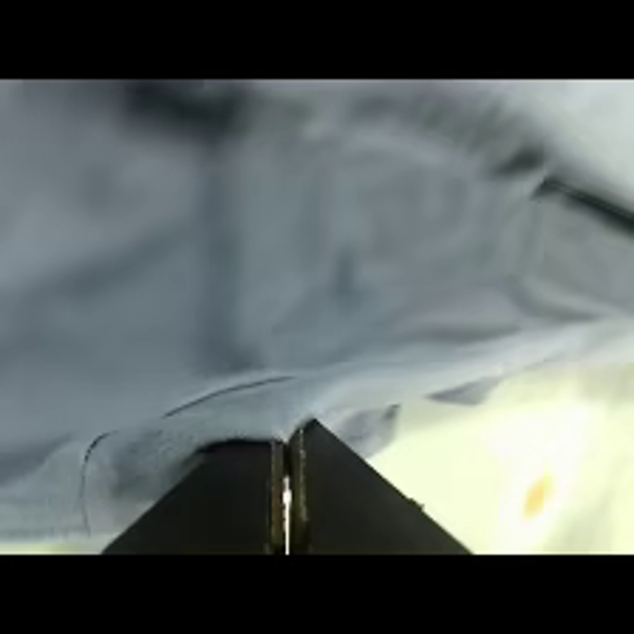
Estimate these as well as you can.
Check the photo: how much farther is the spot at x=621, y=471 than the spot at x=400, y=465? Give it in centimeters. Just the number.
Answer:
23.2
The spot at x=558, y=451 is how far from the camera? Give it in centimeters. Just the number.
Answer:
51.1
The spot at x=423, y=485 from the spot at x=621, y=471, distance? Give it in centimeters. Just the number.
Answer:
30.5
